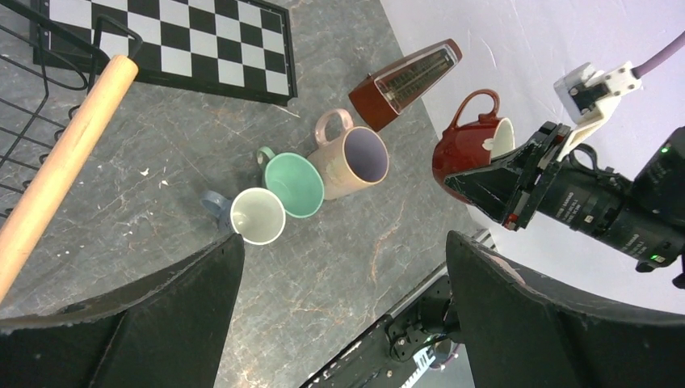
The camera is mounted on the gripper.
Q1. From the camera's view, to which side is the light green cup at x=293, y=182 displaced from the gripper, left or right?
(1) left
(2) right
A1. 1

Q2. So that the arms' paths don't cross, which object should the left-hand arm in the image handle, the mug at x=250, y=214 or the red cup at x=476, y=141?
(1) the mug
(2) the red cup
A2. 1

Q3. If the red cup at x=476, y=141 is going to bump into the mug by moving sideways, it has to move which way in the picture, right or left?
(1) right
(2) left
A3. 2

